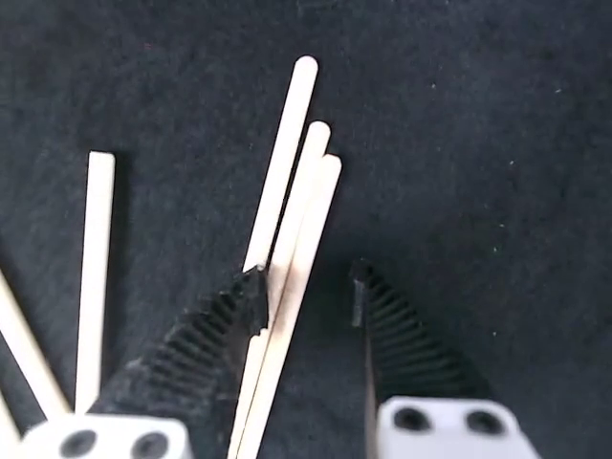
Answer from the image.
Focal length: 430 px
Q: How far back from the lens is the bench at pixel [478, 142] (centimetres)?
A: 11.8 cm.
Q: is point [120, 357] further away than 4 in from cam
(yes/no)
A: Yes.
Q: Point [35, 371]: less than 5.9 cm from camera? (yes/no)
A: No.
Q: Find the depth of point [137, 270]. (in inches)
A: 4.8 in.
